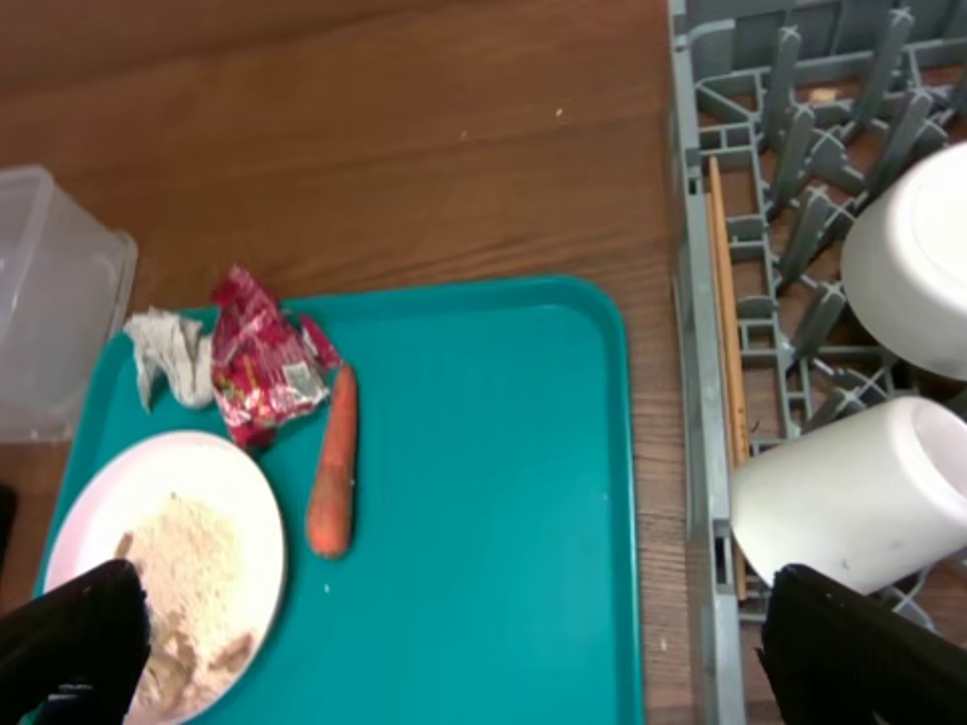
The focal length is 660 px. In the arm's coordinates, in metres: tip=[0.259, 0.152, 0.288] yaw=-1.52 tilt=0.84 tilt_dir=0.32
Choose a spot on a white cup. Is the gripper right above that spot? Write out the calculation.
White cup: pixel (877, 494)
Where the gripper would land: (608, 613)
Offset right in the picture ≈ 0.111 m
Offset up in the picture ≈ 0.041 m
Picture right, in the arm's axes = (cos(yaw), sin(yaw)) = (cos(-1.52), sin(-1.52)) = (0.051, -0.999)
Picture up, in the arm's axes = (-sin(yaw), cos(yaw)) = (0.999, 0.051)
Move = offset right * picture right + offset up * picture up = 0.111 * (0.051, -0.999) + 0.041 * (0.999, 0.051) = (0.047, -0.109) m
Goal = tip + move = (0.259, 0.152) + (0.047, -0.109) = (0.306, 0.043) m
Distance to move = sqrt(0.047^2 + (-0.109)^2) = 0.119 m
Lined up (within 0.02 m)? 0.119 >= 0.02, so no
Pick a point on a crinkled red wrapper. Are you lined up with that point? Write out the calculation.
Crinkled red wrapper: pixel (272, 353)
Where the gripper would land: (608, 613)
Offset right in the picture ≈ -0.222 m
Offset up in the picture ≈ 0.172 m
Picture right, in the arm's axes = (cos(yaw), sin(yaw)) = (cos(-1.52), sin(-1.52)) = (0.051, -0.999)
Picture up, in the arm's axes = (-sin(yaw), cos(yaw)) = (0.999, 0.051)
Move = offset right * picture right + offset up * picture up = -0.222 * (0.051, -0.999) + 0.172 * (0.999, 0.051) = (0.161, 0.231) m
Goal = tip + move = (0.259, 0.152) + (0.161, 0.231) = (0.420, 0.383) m
Distance to move = sqrt(0.161^2 + 0.231^2) = 0.282 m
Lined up (within 0.02 m)? 0.282 >= 0.02, so no
